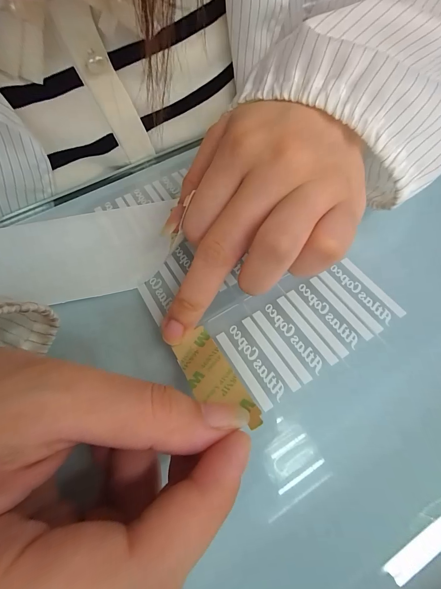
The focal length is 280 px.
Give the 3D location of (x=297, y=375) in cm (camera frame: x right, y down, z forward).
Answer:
(3.6, 3.7, 13.1)

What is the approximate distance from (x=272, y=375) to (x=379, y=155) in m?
0.117

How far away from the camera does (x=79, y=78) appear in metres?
0.176

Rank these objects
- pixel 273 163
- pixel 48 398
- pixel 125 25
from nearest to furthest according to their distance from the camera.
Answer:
1. pixel 48 398
2. pixel 273 163
3. pixel 125 25

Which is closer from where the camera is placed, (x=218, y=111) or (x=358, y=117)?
(x=358, y=117)

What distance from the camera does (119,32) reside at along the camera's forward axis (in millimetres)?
162

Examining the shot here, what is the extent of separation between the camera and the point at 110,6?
5.79 inches

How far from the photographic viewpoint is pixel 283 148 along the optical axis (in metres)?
0.113

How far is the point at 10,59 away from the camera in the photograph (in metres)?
0.149

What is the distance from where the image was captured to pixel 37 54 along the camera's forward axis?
15.4 centimetres

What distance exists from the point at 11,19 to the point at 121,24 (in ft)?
0.172

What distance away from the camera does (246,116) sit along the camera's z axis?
125mm

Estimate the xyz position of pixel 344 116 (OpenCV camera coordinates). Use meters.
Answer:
(0.058, -0.082, 0.132)

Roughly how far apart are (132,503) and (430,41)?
24.8 centimetres

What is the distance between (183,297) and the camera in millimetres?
132

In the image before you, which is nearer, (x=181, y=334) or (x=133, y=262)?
(x=181, y=334)

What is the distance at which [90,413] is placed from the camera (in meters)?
0.079

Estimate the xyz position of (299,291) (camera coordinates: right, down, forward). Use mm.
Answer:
(42, -2, 152)

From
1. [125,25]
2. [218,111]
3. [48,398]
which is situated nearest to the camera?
[48,398]

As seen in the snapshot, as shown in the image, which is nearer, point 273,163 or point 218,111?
point 273,163

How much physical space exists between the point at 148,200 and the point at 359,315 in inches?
5.91

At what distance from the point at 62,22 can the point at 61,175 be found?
8.1 cm

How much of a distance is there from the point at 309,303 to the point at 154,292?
8.4 centimetres
